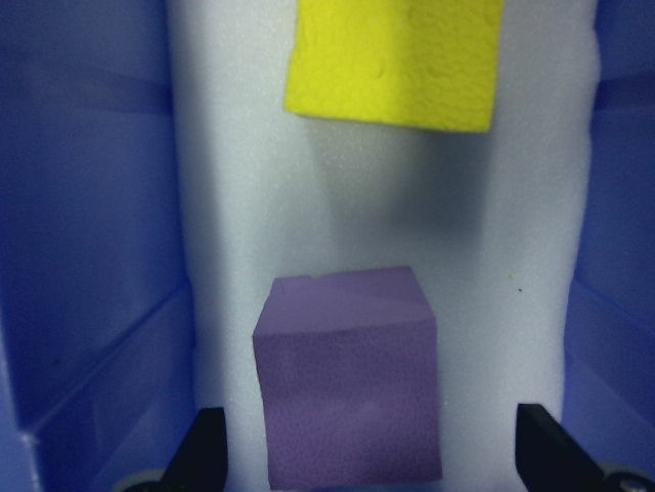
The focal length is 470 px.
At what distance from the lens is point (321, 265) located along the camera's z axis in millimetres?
203

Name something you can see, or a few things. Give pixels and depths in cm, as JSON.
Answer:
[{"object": "purple foam cube block", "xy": [349, 388], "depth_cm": 15.1}]

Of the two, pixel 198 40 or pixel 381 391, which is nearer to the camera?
pixel 381 391

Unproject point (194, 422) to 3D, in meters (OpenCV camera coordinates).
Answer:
(-0.037, 0.048, 0.130)

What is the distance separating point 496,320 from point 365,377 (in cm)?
8.3

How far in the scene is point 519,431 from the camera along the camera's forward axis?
0.138 metres

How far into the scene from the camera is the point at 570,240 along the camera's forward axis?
0.197m

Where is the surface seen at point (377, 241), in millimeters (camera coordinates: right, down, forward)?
(19, -2, 200)

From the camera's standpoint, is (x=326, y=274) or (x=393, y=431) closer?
(x=393, y=431)

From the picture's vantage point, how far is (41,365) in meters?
0.117

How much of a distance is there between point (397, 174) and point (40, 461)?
150 mm

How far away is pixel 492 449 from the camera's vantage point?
0.717 feet

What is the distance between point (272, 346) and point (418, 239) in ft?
0.270

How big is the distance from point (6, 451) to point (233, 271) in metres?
0.106

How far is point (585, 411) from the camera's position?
0.644 feet

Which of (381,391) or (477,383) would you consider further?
(477,383)

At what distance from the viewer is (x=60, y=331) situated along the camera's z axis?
0.125m

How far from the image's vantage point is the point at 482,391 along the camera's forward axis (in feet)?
0.698
